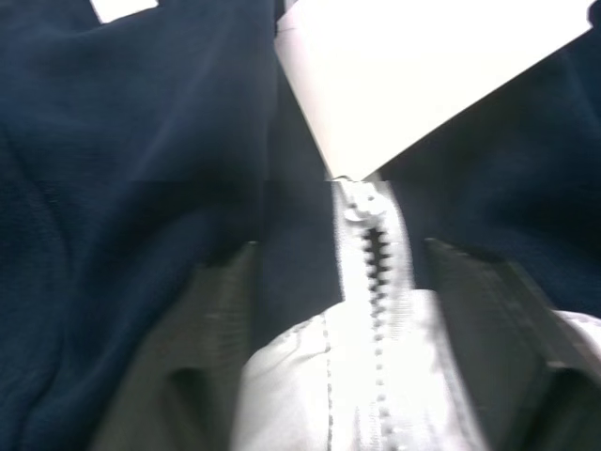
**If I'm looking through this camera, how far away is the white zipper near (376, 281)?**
9.7 cm

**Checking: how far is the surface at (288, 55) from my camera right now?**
10.8 cm

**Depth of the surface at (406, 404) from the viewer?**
8.2 cm

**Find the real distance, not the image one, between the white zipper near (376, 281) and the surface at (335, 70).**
5.8 cm

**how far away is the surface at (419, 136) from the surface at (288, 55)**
4.5 cm

